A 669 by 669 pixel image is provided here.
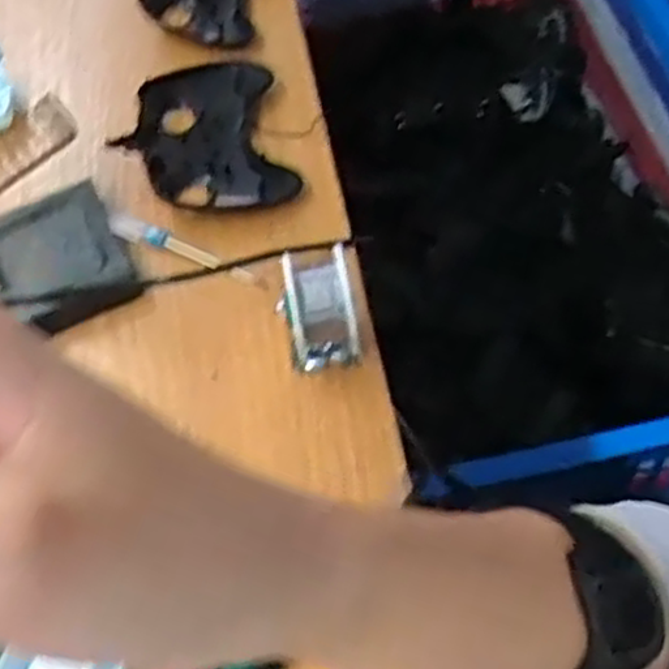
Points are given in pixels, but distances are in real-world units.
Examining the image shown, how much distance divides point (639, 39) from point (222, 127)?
0.697m

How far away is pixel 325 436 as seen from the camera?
1.514 ft

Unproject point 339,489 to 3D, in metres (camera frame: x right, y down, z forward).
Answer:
(0.002, 0.075, 0.449)

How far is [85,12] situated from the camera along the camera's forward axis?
639 millimetres

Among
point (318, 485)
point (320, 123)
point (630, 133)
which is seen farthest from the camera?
point (630, 133)

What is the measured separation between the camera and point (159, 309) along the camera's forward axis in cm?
52.8

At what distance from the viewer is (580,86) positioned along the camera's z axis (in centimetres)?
134.7

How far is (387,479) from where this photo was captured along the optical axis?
0.447 metres

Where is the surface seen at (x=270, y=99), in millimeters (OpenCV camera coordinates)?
(-42, -154, 598)

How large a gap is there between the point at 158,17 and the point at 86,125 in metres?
0.103

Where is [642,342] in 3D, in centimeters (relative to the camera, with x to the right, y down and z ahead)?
(35.8, 0.9, 108.1)

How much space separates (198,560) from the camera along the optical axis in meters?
0.158

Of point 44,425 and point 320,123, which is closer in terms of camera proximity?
point 44,425

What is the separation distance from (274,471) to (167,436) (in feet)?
0.956

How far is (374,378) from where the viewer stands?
473mm

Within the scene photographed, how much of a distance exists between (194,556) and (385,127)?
3.655ft

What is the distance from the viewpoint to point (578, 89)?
1350 mm

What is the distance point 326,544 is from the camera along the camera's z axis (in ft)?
0.598

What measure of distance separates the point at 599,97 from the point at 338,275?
0.964m

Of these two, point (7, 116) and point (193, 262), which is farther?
point (7, 116)

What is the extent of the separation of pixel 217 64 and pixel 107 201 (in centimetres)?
12.4

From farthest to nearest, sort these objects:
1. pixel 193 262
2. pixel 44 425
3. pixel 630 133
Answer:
pixel 630 133 → pixel 193 262 → pixel 44 425

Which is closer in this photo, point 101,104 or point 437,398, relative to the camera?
point 101,104
